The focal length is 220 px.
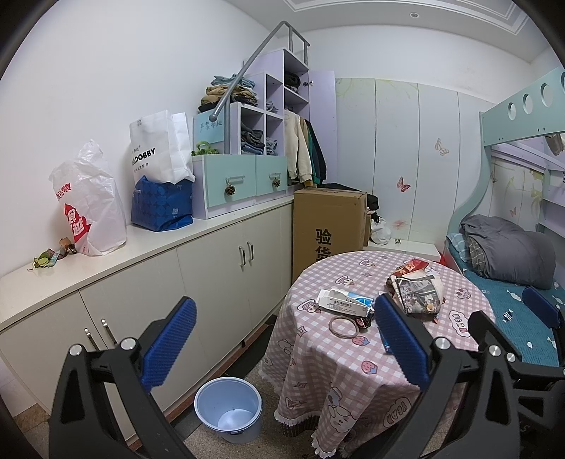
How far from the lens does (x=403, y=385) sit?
24.3 centimetres

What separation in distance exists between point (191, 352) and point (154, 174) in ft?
2.507

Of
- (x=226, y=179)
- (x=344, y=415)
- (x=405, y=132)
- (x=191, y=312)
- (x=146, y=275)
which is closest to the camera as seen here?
(x=191, y=312)

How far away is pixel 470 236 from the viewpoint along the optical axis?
116.9 centimetres

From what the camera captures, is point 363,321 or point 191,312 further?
point 363,321

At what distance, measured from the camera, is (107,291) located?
0.452 m

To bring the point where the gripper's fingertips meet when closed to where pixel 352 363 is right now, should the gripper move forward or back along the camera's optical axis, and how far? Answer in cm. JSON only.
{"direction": "forward", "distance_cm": 17.1}

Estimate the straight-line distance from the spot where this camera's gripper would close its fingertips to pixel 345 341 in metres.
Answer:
0.295

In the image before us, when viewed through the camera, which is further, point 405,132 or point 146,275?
point 405,132

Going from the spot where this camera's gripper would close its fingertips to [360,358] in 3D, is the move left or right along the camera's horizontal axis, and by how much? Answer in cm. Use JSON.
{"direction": "right", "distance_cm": 12.9}

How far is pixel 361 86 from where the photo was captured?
5.033ft

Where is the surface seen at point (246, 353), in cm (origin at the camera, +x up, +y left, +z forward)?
(-68.5, 21.9, 111.6)

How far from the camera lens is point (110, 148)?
0.722 metres

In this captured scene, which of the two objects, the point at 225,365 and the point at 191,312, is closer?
the point at 191,312

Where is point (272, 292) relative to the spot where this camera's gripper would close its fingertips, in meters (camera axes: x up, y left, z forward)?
(-0.333, 0.078, 1.250)

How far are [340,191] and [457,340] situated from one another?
50.10 inches

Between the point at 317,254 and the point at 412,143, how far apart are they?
4.155 ft

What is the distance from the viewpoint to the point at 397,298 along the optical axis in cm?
40.0

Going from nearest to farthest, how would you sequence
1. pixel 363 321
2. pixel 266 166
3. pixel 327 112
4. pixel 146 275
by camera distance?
pixel 363 321 < pixel 146 275 < pixel 266 166 < pixel 327 112

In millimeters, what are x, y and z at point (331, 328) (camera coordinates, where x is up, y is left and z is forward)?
(-179, -91, 389)

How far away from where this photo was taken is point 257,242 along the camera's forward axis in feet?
3.772

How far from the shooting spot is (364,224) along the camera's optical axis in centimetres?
143.7

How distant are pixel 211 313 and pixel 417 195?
1795 mm

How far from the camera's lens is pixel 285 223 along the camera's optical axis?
1.399m

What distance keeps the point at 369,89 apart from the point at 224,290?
196.1cm

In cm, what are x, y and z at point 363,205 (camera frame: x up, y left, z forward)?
(19.3, -49.6, 129.9)

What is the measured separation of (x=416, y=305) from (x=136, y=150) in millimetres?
1086
